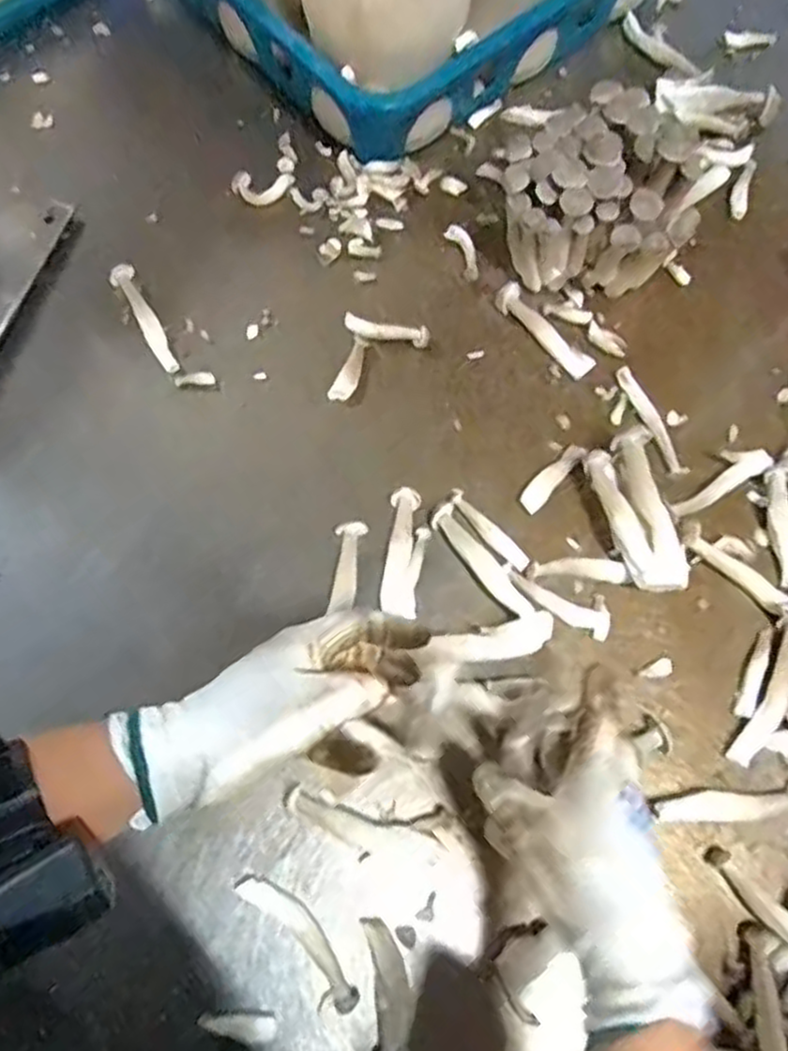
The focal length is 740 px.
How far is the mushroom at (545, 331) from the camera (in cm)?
62.2
